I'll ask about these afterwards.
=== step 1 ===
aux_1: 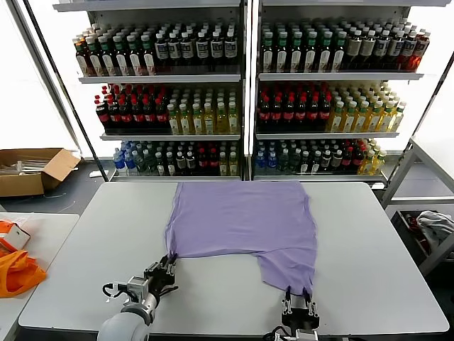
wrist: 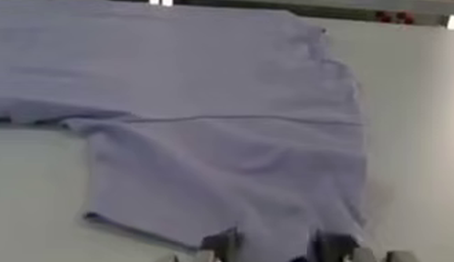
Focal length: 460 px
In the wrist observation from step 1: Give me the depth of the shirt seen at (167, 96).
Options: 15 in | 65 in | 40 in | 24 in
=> 15 in
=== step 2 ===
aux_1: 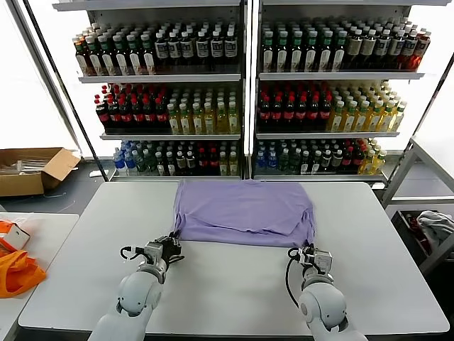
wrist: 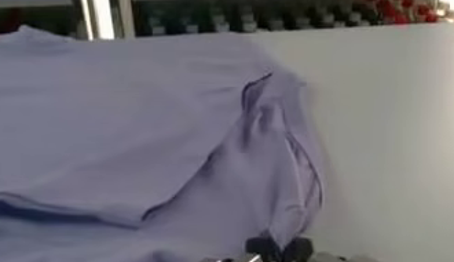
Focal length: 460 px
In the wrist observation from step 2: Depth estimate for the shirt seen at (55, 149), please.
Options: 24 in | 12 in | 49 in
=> 12 in
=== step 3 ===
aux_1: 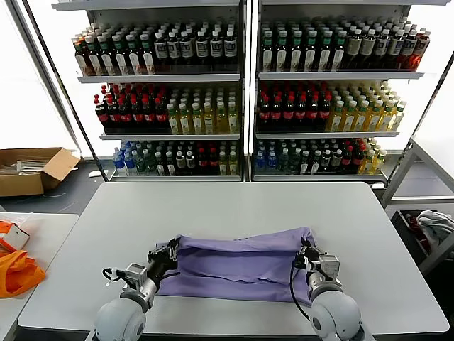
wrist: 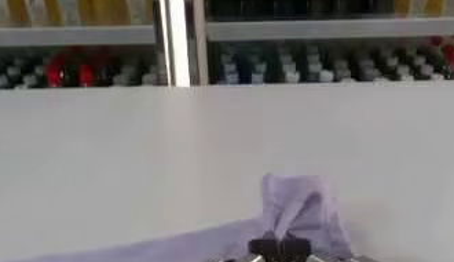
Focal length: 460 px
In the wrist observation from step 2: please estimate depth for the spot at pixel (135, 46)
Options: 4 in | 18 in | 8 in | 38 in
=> 18 in
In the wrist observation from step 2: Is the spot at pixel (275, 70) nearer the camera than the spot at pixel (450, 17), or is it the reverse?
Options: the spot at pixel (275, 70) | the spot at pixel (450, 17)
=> the spot at pixel (275, 70)
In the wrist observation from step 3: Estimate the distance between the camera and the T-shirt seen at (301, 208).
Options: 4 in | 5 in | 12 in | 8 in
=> 12 in
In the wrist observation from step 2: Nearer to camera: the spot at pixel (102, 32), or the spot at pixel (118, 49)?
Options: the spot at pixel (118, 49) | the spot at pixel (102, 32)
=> the spot at pixel (118, 49)
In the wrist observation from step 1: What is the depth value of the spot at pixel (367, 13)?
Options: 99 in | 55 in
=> 55 in
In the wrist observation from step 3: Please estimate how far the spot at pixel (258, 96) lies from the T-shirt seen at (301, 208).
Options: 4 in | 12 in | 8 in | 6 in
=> 8 in
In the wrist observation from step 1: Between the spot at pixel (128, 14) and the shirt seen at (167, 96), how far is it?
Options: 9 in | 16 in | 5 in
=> 9 in
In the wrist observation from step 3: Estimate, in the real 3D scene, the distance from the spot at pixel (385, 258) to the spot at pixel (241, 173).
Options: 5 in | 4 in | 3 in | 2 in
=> 5 in
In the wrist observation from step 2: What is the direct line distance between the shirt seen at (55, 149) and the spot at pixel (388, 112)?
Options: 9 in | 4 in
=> 9 in
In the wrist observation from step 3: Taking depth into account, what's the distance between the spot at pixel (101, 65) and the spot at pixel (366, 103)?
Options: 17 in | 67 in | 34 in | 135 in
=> 34 in
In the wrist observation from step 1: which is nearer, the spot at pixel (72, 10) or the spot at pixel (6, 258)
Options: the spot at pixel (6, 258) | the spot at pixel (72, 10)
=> the spot at pixel (6, 258)
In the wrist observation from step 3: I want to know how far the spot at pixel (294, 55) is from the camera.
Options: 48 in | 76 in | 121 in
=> 48 in
